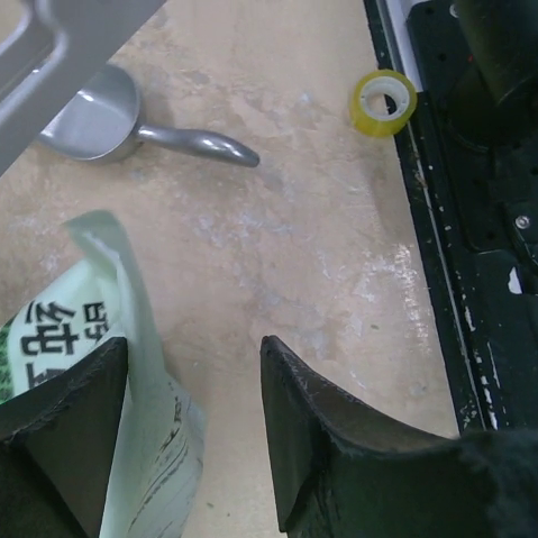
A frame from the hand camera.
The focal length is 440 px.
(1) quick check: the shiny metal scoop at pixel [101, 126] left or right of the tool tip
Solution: That's left.
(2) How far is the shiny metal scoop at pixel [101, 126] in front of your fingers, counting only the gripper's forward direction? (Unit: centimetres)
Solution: Still 26.0 centimetres.
